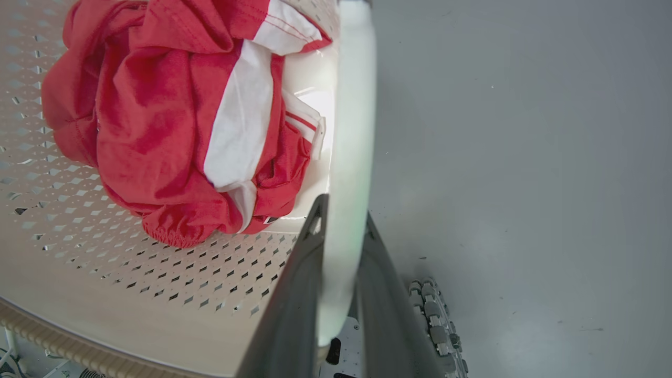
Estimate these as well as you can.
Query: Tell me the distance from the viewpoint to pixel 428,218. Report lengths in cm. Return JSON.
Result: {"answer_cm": 49.3}
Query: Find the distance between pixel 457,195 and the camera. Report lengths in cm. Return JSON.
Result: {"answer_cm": 47.0}
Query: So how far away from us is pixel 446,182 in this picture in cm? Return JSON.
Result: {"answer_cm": 46.9}
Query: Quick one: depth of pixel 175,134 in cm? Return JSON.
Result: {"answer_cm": 22.3}
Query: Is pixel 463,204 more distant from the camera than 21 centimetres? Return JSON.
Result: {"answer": true}
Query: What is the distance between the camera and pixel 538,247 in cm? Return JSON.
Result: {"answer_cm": 46.2}
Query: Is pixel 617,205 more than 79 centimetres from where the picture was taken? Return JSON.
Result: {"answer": false}
